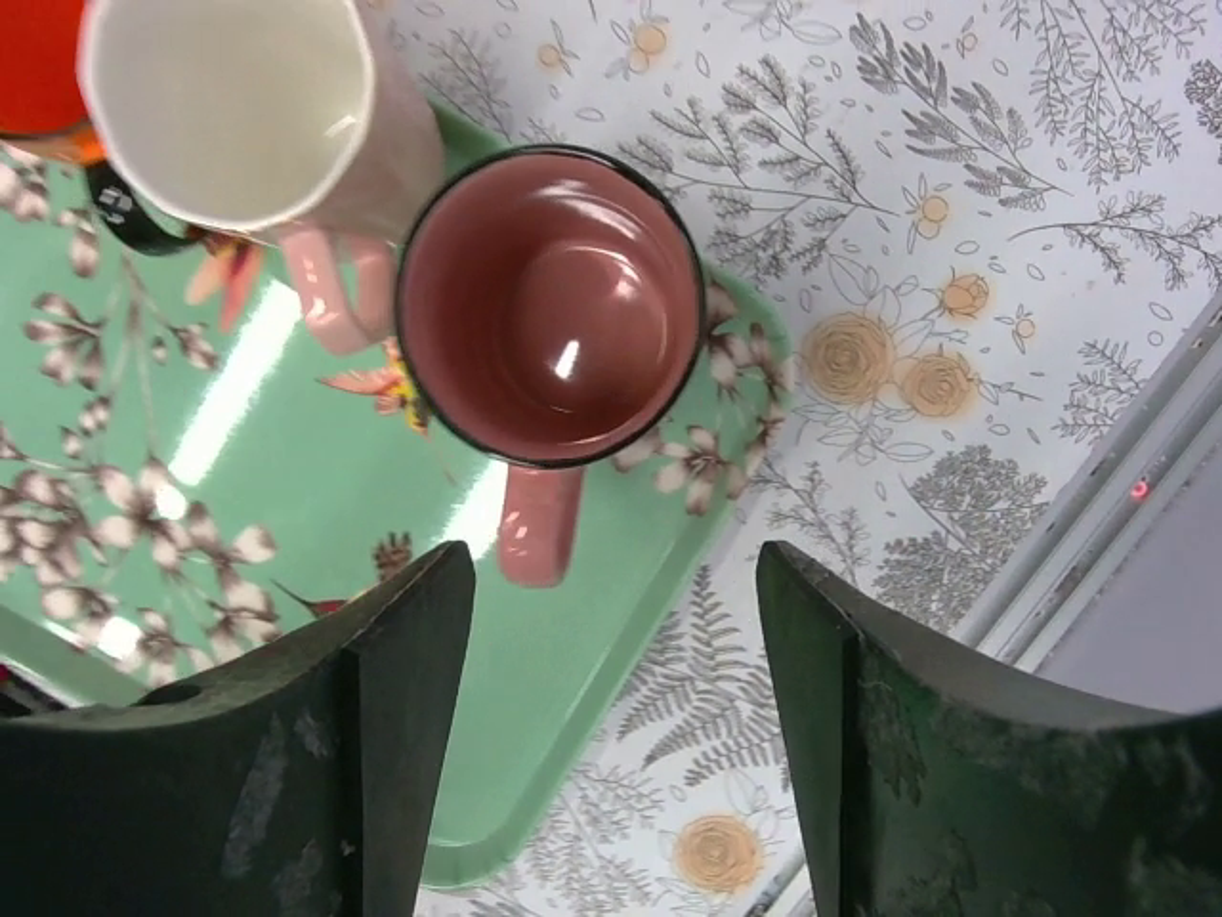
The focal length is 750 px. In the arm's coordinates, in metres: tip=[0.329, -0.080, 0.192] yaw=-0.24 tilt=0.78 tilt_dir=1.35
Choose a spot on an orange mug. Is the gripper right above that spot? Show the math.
Orange mug: at (44, 119)
Where the gripper would land: (621, 471)
Gap right in the image ≈ -0.181 m
Gap up in the image ≈ 0.122 m
Image right, in the arm's axes = (cos(yaw), sin(yaw)) = (cos(-0.24), sin(-0.24)) = (0.971, -0.238)
Image up, in the arm's axes = (-sin(yaw), cos(yaw)) = (0.238, 0.971)
Move = gap right × image right + gap up × image up = -0.181 × (0.971, -0.238) + 0.122 × (0.238, 0.971) = (-0.147, 0.162) m
Goal = tip + move = (0.329, -0.080) + (-0.147, 0.162) = (0.182, 0.082) m
Distance to move = √((-0.147)² + 0.162²) = 0.219 m
Lined up (within 0.02 m)? 0.219 ≥ 0.02, so no
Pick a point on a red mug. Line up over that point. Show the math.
Red mug: at (548, 297)
Where the gripper would land: (621, 471)
Gap right in the image ≈ -0.030 m
Gap up in the image ≈ 0.075 m
Image right, in the arm's axes = (cos(yaw), sin(yaw)) = (cos(-0.24), sin(-0.24)) = (0.971, -0.238)
Image up, in the arm's axes = (-sin(yaw), cos(yaw)) = (0.238, 0.971)
Move = gap right × image right + gap up × image up = -0.030 × (0.971, -0.238) + 0.075 × (0.238, 0.971) = (-0.011, 0.080) m
Goal = tip + move = (0.329, -0.080) + (-0.011, 0.080) = (0.318, 0.000) m
Distance to move = √((-0.011)² + 0.080²) = 0.081 m
Lined up before the move (within 0.02 m)? 0.081 ≥ 0.02, so no
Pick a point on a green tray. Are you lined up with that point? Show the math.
Green tray: at (201, 497)
Where the gripper would land: (621, 471)
Gap right in the image ≈ -0.190 m
Gap up in the image ≈ -0.010 m
Image right, in the arm's axes = (cos(yaw), sin(yaw)) = (cos(-0.24), sin(-0.24)) = (0.971, -0.238)
Image up, in the arm's axes = (-sin(yaw), cos(yaw)) = (0.238, 0.971)
Move = gap right × image right + gap up × image up = -0.190 × (0.971, -0.238) + (-0.010) × (0.238, 0.971) = (-0.187, 0.036) m
Goal = tip + move = (0.329, -0.080) + (-0.187, 0.036) = (0.142, -0.044) m
Distance to move = √((-0.187)² + 0.036²) = 0.190 m
Lined up (within 0.02 m)? 0.190 ≥ 0.02, so no
